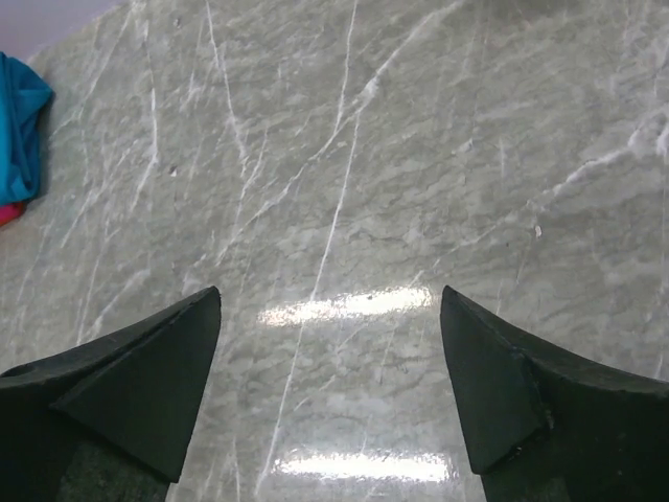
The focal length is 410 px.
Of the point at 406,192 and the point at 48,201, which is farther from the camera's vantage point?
the point at 48,201

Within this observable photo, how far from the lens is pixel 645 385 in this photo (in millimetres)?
69

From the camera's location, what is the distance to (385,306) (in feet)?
1.03

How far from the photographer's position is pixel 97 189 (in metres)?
0.50

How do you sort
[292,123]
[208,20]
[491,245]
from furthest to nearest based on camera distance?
[208,20], [292,123], [491,245]

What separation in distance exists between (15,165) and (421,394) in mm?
577

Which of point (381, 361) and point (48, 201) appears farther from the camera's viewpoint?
point (48, 201)

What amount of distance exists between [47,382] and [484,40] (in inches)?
13.87

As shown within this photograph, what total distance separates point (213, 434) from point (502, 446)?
1.073 ft

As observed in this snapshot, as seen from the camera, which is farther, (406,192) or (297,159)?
(297,159)

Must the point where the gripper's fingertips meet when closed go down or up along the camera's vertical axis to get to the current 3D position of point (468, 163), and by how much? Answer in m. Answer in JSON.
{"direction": "up", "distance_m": 0.082}

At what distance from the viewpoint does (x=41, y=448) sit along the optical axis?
0.06 meters

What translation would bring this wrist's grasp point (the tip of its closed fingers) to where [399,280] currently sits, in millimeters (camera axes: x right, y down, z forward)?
(48, 6, 163)

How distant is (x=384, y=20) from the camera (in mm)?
365

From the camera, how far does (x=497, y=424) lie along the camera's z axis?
3.72 inches

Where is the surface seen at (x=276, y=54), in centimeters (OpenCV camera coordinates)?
(-6.7, -19.6, 41.4)

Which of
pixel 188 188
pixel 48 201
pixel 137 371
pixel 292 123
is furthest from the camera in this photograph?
pixel 48 201

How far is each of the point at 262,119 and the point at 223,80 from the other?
0.08m

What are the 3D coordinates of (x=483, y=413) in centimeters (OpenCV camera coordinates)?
(3.6, 4.2, 10.3)

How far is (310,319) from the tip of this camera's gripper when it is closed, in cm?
19.4

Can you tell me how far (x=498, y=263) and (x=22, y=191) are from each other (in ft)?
1.91

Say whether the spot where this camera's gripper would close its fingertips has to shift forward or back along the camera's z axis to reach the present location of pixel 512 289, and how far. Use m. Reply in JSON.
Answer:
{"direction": "forward", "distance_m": 0.128}

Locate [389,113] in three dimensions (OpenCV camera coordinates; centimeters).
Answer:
(3.9, -11.3, 34.4)

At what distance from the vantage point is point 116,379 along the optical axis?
0.08 metres

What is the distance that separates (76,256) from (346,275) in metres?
0.36

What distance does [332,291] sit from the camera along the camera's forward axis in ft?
1.10

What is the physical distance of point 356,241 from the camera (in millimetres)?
334
